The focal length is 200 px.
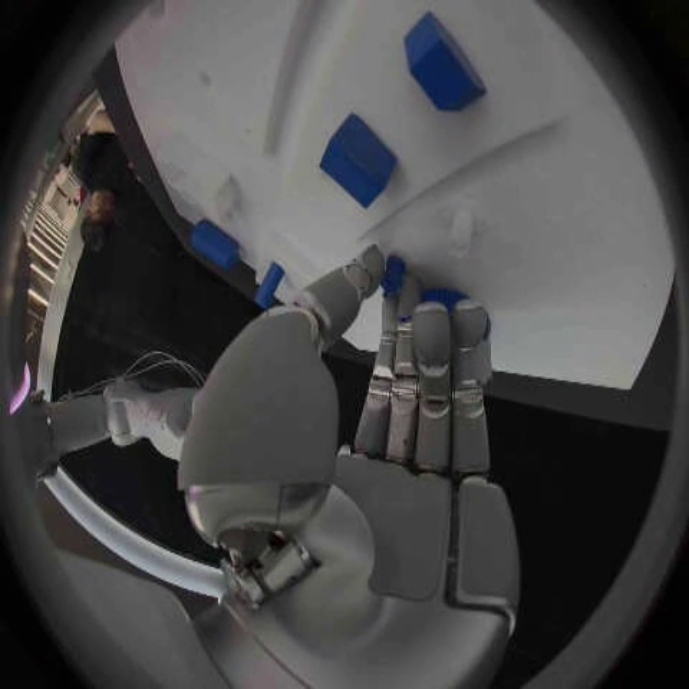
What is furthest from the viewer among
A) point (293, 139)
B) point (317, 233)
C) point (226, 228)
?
point (226, 228)

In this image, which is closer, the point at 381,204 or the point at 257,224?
the point at 381,204

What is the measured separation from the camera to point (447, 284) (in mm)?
109

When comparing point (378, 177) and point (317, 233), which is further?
point (317, 233)

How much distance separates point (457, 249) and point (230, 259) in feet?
0.804

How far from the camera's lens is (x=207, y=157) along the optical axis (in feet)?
0.300

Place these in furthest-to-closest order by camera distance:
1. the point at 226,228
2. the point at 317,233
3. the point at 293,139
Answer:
the point at 226,228 > the point at 317,233 > the point at 293,139

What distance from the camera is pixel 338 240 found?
122mm

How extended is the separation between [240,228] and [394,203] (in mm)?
173

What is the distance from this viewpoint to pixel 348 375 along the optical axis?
0.896 meters

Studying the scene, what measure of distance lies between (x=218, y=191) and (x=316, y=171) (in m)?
0.093

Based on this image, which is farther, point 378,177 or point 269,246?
point 269,246

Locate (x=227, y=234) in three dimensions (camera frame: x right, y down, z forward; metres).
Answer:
(-0.149, -0.109, 0.200)

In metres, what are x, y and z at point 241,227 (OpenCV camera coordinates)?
(-0.110, -0.097, 0.170)

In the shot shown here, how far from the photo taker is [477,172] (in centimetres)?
5.0

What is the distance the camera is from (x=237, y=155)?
88 mm

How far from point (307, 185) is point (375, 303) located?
4.11 inches

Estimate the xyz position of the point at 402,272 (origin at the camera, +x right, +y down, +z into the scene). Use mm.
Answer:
(33, -36, 114)

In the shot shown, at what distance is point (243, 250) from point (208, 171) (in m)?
0.121

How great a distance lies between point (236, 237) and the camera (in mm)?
198

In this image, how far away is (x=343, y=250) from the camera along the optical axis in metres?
0.130

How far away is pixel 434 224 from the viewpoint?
0.080 meters

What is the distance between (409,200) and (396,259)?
0.141 feet
